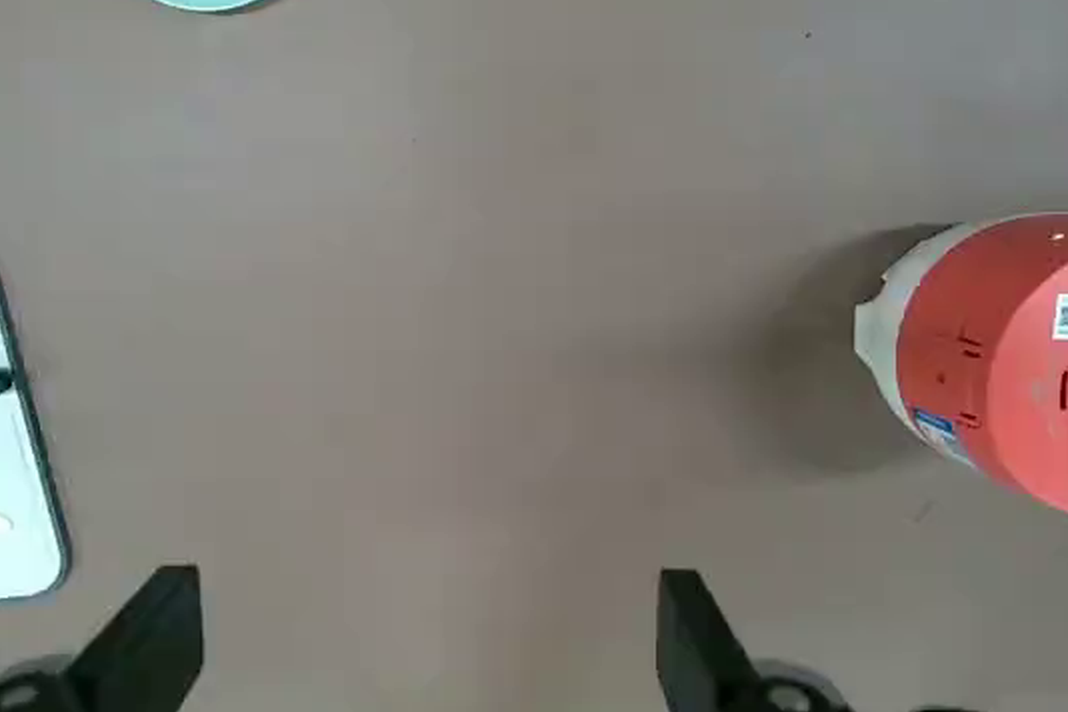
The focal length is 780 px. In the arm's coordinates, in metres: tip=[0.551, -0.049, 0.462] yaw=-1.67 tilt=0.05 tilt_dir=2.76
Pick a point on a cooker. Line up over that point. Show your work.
Cooker: at (1011, 363)
Where the gripper would land: (483, 289)
Gap right in the image ~ 0.299 m
Gap up in the image ~ -0.019 m
Image right, in the arm's axes = (cos(yaw), sin(yaw)) = (cos(-1.67), sin(-1.67)) = (-0.099, -0.995)
Image up, in the arm's axes = (-sin(yaw), cos(yaw)) = (0.995, -0.099)
Move = gap right * image right + gap up * image up = 0.299 * (-0.099, -0.995) + (-0.019) * (0.995, -0.099) = (-0.049, -0.296) m
Goal = tip + move = (0.551, -0.049) + (-0.049, -0.296) = (0.502, -0.345) m
Distance to move = sqrt((-0.049)**2 + (-0.296)**2) = 0.300 m
Lined up before the move (within 0.02 m)? 0.300 >= 0.02, so no
